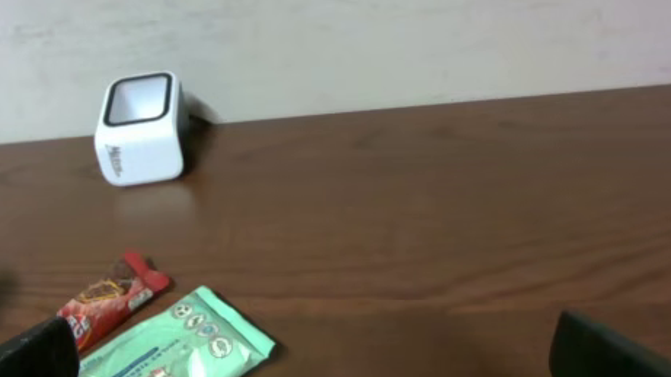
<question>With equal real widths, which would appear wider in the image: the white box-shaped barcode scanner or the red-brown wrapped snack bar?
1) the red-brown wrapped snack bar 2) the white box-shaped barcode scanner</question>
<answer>1)</answer>
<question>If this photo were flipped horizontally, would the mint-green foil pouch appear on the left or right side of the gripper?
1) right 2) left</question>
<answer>1)</answer>
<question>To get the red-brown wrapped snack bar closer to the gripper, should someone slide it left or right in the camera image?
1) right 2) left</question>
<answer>1)</answer>
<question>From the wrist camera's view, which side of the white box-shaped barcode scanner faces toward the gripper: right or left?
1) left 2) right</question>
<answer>2)</answer>
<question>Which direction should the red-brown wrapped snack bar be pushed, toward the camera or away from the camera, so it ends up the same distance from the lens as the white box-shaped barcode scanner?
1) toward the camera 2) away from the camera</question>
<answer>2)</answer>
